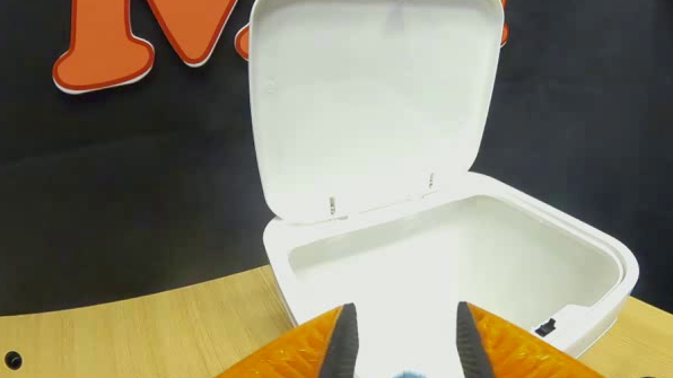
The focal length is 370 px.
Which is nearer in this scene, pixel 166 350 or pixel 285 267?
pixel 285 267

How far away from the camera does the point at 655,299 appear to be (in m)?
0.49

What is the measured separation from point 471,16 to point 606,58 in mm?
485

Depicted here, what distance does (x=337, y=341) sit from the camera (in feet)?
0.39

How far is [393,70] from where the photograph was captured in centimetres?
23.2

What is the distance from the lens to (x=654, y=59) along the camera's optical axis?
411 millimetres

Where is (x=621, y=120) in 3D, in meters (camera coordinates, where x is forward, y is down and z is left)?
(0.497, -0.132, -0.514)

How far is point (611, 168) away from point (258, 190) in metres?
0.62

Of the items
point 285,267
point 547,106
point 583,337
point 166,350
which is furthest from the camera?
point 547,106

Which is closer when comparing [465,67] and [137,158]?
[465,67]

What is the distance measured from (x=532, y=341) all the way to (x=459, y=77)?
0.735 ft

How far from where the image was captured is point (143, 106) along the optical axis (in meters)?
0.36

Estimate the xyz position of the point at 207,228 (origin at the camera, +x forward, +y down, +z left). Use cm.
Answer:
(49.0, 6.6, 18.4)

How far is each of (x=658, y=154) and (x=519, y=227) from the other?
462mm

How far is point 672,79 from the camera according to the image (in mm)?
396

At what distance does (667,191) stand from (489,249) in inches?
18.48

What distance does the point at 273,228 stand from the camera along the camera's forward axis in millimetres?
267

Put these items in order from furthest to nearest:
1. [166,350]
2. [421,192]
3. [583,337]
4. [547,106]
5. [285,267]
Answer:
1. [547,106]
2. [166,350]
3. [421,192]
4. [285,267]
5. [583,337]

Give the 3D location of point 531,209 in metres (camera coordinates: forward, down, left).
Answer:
(0.264, 0.022, -0.157)

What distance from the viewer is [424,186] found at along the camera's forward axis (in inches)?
12.08

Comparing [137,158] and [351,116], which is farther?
[137,158]

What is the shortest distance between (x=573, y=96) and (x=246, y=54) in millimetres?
583

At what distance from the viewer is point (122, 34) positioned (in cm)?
29.9
